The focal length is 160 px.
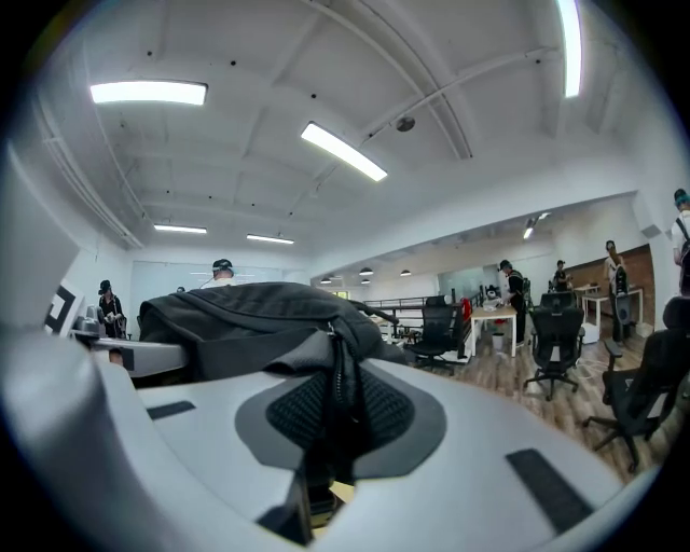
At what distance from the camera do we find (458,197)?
227.7cm

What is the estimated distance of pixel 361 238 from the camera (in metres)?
3.955

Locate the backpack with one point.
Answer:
[259, 314]

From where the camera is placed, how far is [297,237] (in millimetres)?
5457

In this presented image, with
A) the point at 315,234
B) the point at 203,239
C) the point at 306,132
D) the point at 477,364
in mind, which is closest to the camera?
the point at 306,132

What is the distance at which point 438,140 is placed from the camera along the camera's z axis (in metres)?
1.987

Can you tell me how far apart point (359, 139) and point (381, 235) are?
6.442 ft

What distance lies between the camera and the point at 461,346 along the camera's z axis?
7.283ft

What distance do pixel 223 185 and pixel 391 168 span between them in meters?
3.580

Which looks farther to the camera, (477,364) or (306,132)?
(477,364)

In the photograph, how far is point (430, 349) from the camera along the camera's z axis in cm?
202.1

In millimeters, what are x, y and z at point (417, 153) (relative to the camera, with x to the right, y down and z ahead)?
(1254, -2213, 2337)

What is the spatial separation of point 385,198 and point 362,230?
3.048ft

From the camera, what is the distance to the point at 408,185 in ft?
9.785

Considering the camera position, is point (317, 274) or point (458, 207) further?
point (317, 274)

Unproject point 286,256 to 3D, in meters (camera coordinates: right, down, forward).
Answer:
(-2.065, -0.732, 5.252)

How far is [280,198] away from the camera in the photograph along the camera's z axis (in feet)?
11.980

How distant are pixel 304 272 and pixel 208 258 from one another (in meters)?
3.100
